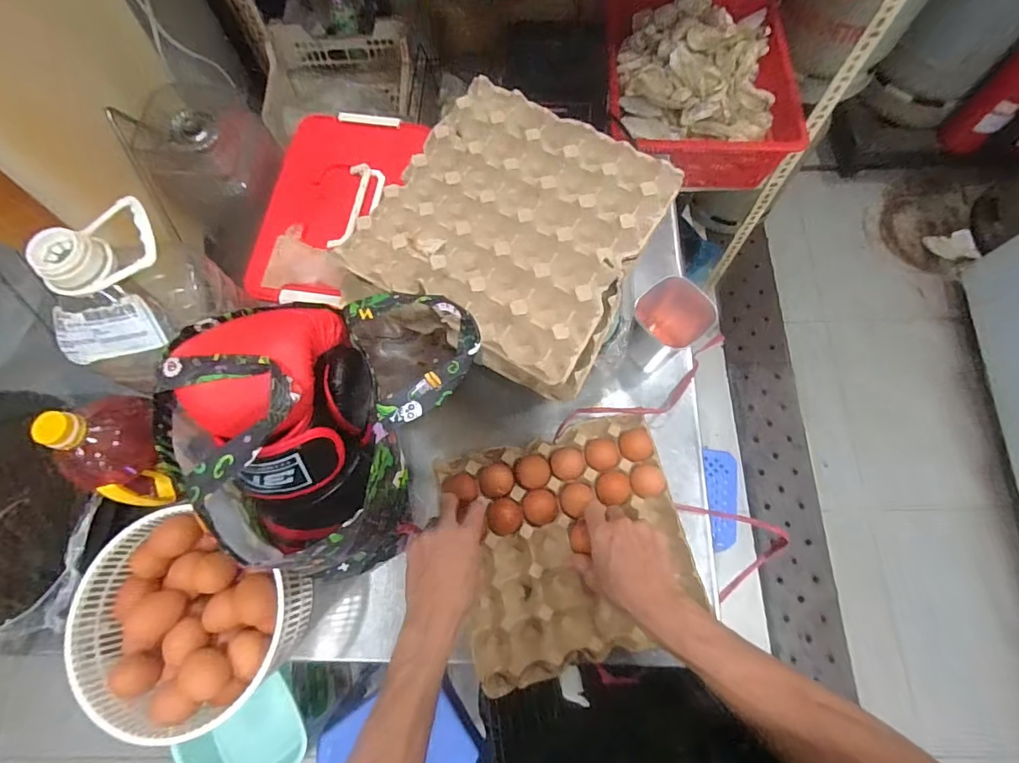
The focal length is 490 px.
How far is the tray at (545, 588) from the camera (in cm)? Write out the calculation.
Edges: (466, 639), (695, 567)
Physical size ~ 31.1 cm
Apparent size = sqrt((695 - 466)**2 + (639 - 567)**2) = 240 px
Depth = focal length * physical size / apparent size = 490 * 31.1 / 240 = 63.5 cm
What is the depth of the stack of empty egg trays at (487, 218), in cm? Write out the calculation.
Edges: (361, 218), (606, 339)
Physical size ~ 31.4 cm
Apparent size = sqrt((606 - 361)**2 + (339 - 218)**2) = 273 px
Depth = focal length * physical size / apparent size = 490 * 31.4 / 273 = 56.4 cm
